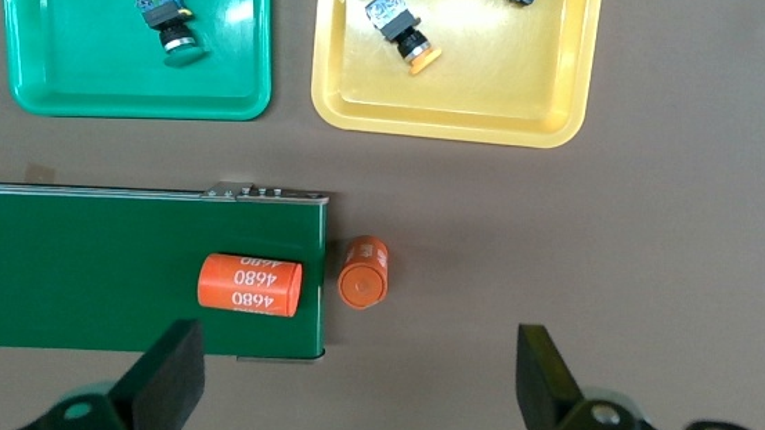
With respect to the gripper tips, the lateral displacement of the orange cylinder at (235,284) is 13.1 cm to the left.
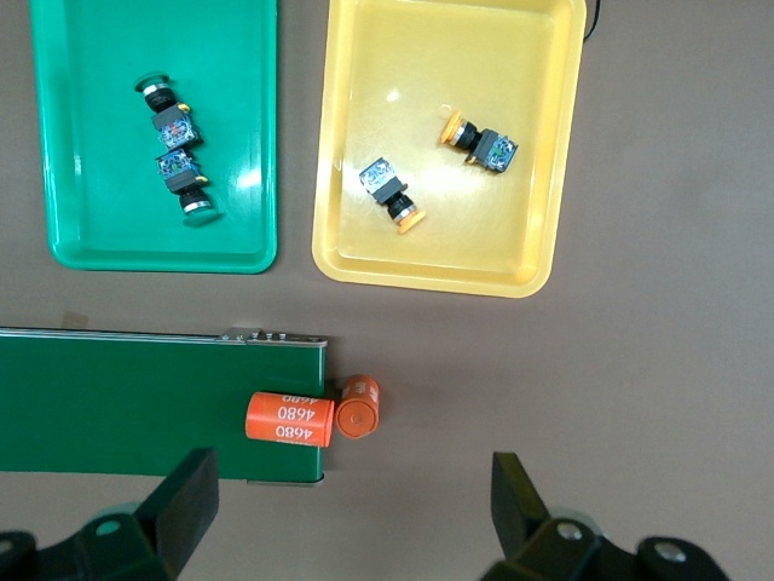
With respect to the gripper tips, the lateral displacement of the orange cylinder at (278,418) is 9.6 cm to the left.
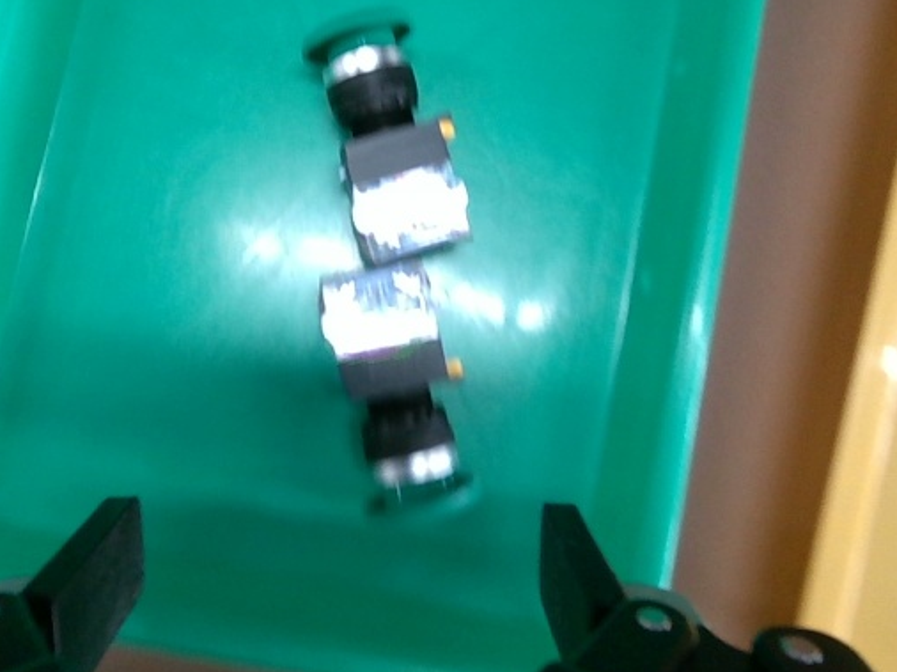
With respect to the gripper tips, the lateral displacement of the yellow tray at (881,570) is 18.6 cm to the right.
